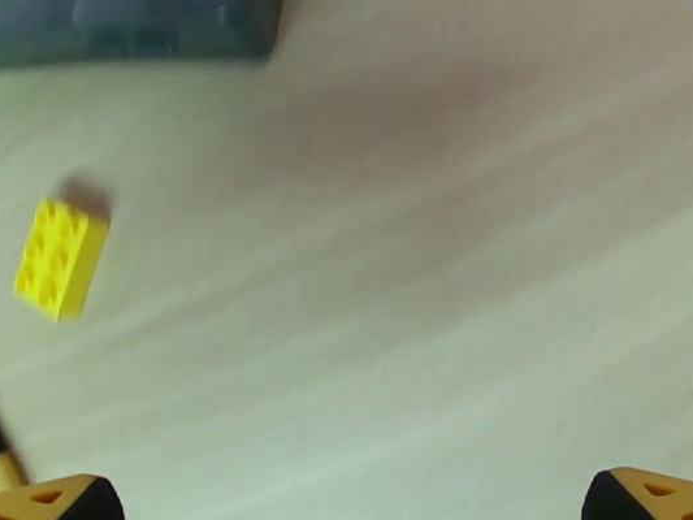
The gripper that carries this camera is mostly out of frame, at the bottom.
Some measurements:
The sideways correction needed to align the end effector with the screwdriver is 0.183 m to the left.
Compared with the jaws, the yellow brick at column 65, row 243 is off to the left.
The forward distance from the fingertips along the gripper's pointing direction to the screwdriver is 0.085 m.
